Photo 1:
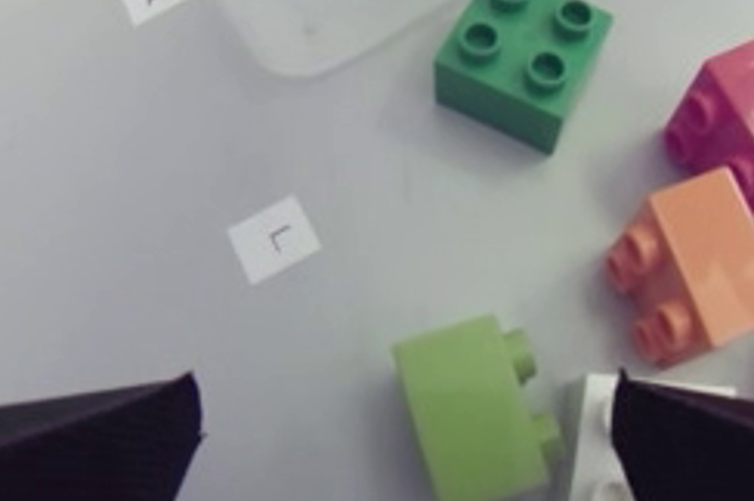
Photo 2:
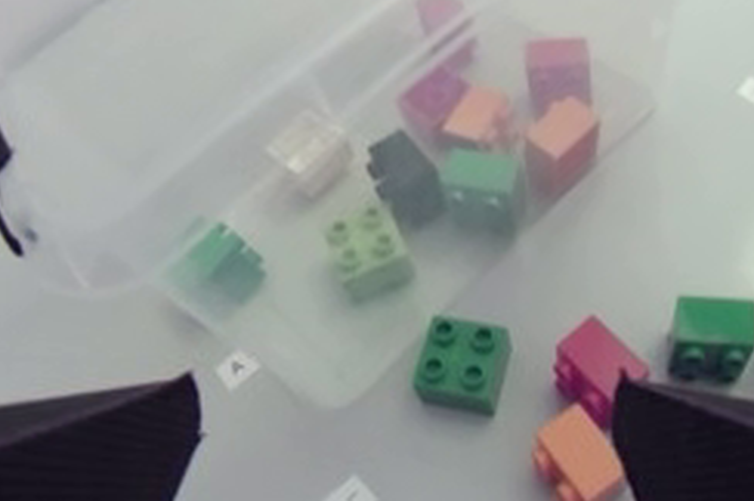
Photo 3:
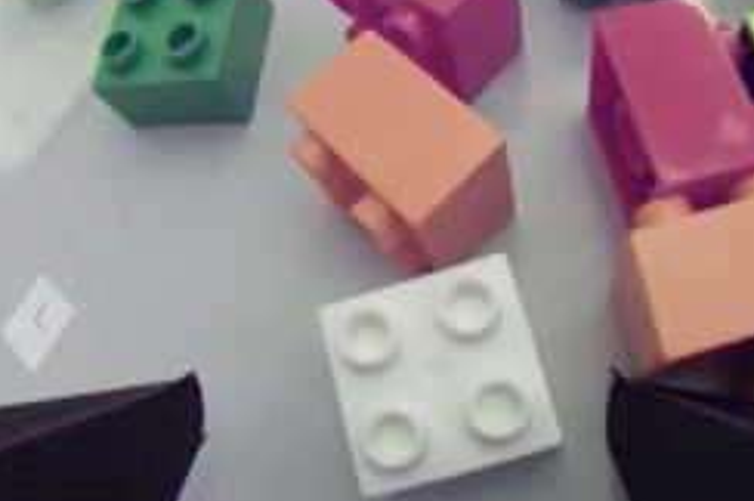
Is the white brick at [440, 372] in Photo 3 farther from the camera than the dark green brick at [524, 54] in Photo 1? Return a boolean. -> False
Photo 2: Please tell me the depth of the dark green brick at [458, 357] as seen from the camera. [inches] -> 10.7 inches
